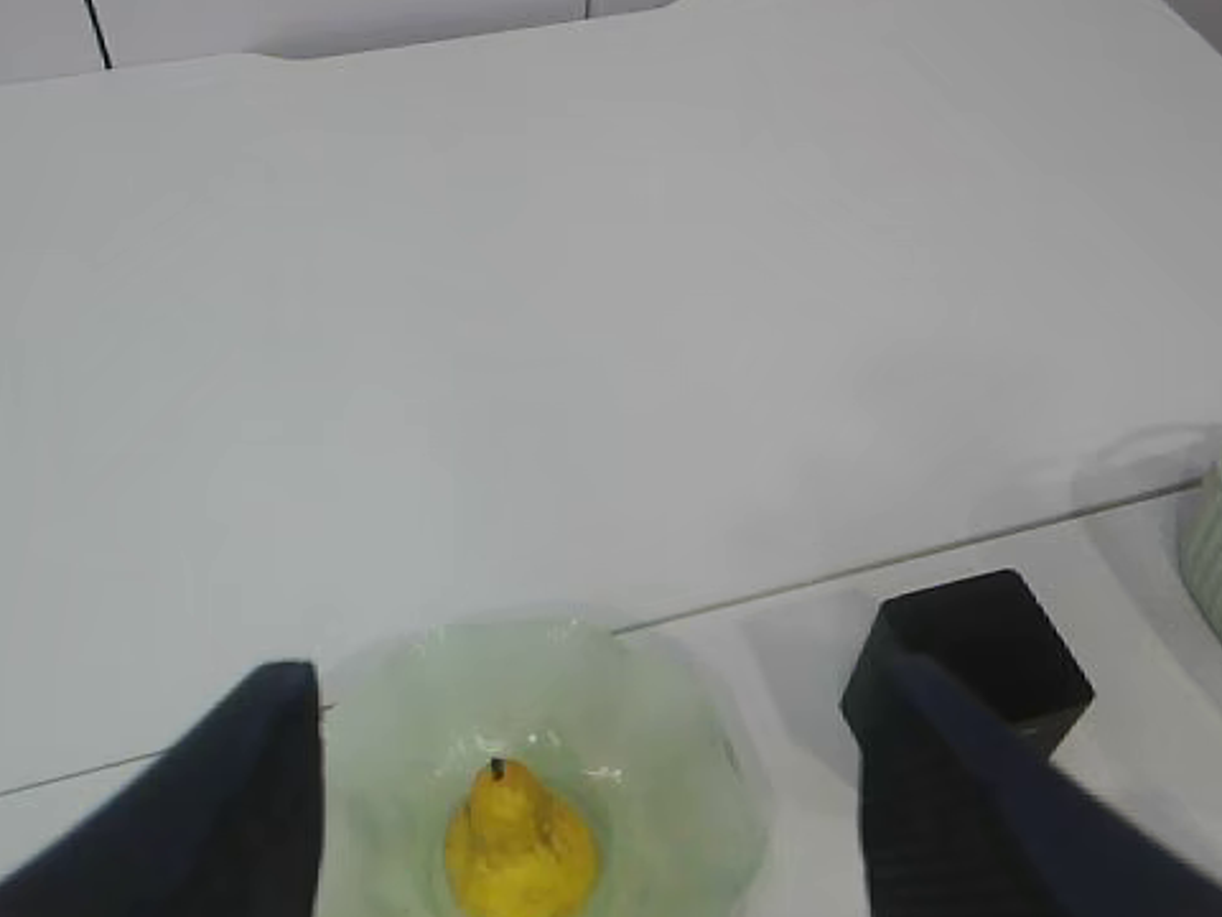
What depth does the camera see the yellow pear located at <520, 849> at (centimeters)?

55.6 cm or so.

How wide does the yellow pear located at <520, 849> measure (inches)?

Maybe 2.8 in.

